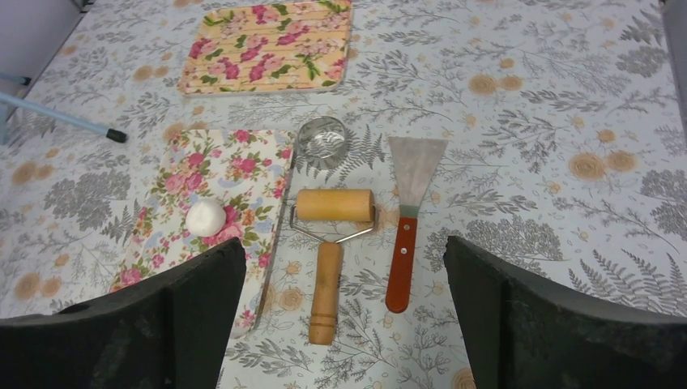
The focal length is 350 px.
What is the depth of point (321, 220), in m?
0.45
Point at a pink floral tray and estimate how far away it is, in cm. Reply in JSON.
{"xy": [270, 48], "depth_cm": 62.2}
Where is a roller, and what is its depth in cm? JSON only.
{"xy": [322, 204], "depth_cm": 43.5}
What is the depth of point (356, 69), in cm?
57.3
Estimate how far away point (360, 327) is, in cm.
40.3
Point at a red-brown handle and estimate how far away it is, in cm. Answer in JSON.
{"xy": [404, 249], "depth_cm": 41.8}
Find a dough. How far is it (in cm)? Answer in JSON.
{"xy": [206, 216], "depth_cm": 45.7}
